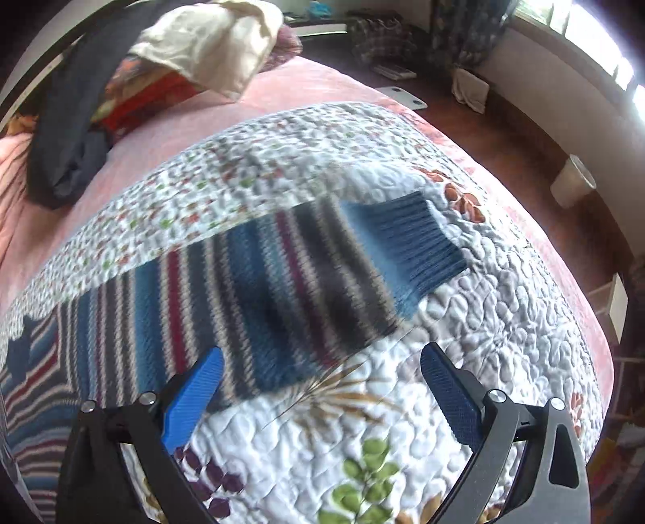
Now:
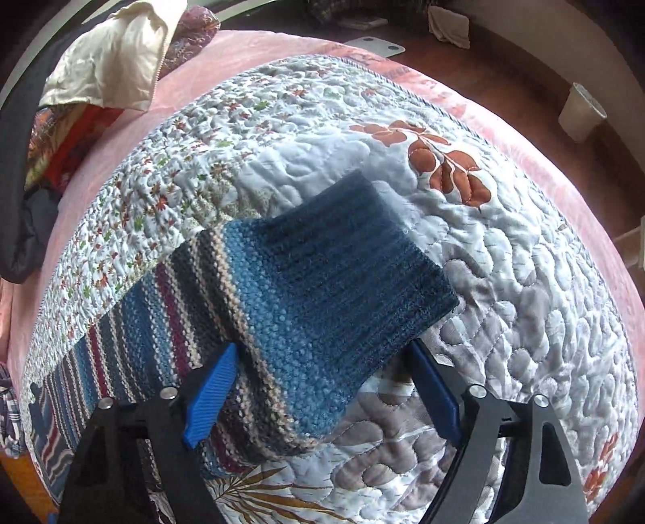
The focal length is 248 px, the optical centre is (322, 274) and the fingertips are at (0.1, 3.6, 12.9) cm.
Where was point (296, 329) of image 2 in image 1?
[388, 262]
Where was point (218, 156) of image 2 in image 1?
[331, 158]
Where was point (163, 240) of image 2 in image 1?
[276, 199]
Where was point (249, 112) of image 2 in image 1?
[341, 136]
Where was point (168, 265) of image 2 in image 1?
[288, 214]
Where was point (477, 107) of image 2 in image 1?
[483, 170]
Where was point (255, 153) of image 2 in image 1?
[358, 164]
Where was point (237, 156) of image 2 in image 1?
[345, 162]
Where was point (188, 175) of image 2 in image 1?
[306, 162]
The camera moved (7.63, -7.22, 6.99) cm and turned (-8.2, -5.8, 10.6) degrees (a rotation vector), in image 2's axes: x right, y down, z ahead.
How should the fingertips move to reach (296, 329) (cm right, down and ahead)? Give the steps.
Same point in image 1: (388, 262)
Lens distortion: small
Corrected for the turn = (388, 262) rotated by (8.2, 5.8, -10.6) degrees = (410, 210)
Disparity in y = 210 - 329 = -119 px
Pixels from centre = 210 - 274 = -64 px
Depth = (focal length · move down - pixels from centre · move ahead) / disparity = (248 · (-7.22) - (-64) · 6.99) / (-119) = (-1790.56 - (-447.36)) / (-119) = -1343.2 / (-119) = 11.3 cm
Right of the camera = (x - centre x) · depth / focal length = (296 - 322) · 11.3 / 248 = -1.2 cm
Down from the camera = (y - centre y) · depth / focal length = (329 - 274) · 11.3 / 248 = 2.5 cm
From the fingertips = (right, down, depth) - fingertips = (-1.2, 2.5, 11.3) - (0.1, 3.6, 12.9) = (-1.3, -1.1, -1.6) cm
Between the fingers? maybe
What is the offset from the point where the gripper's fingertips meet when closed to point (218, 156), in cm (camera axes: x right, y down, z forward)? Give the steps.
Same point in image 1: (331, 158)
Lens distortion: too large to triangulate
Depth by eye ≈ 14.9 cm
Right of the camera ≈ -7.3 cm
Down from the camera ≈ -8.3 cm
From the fingertips = (right, down, depth) - fingertips = (-7.3, -8.3, 14.9) - (0.1, 3.6, 12.9) = (-7.4, -11.9, 2.0) cm
Between the fingers? no
